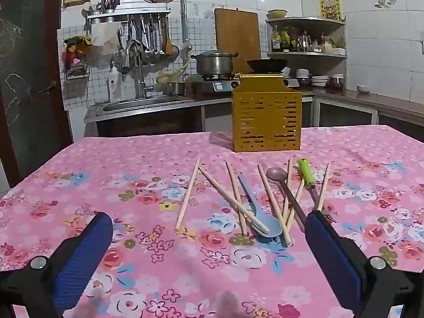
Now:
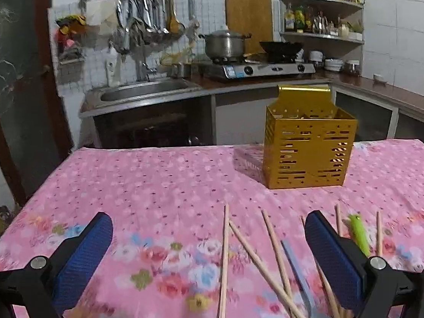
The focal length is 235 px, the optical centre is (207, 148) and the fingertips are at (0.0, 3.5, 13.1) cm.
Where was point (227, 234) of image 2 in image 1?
[195, 172]
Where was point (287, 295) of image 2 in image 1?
[237, 201]
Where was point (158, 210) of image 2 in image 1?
[146, 164]
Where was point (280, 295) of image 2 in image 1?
[231, 202]
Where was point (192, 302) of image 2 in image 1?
[161, 205]
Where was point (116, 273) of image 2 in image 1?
[107, 193]
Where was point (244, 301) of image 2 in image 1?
[202, 206]
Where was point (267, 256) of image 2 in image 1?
[226, 184]
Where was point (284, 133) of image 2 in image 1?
[241, 103]
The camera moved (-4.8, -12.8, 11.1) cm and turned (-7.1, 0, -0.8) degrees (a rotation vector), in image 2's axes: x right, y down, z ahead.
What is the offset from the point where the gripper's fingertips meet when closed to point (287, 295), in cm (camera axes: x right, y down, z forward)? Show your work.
Same point in image 1: (237, 201)
Lens distortion: too large to triangulate
Depth by eye: about 20.8 cm
Right of the camera: about 8.7 cm
Down from the camera: about 16.0 cm
Offset = (right, down, depth) - fingertips = (8.7, 16.0, 20.8) - (0.0, 3.5, 13.1) = (8.7, 12.5, 7.7) cm
Between the fingers? no
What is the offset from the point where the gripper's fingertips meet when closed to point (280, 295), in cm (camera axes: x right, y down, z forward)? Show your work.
Same point in image 1: (231, 202)
Lens distortion: too large to triangulate
Depth by eye: about 21.3 cm
Right of the camera: about 8.0 cm
Down from the camera: about 16.2 cm
Offset = (right, down, depth) - fingertips = (8.0, 16.2, 21.3) - (0.0, 3.5, 13.1) = (8.0, 12.7, 8.2) cm
Between the fingers? no
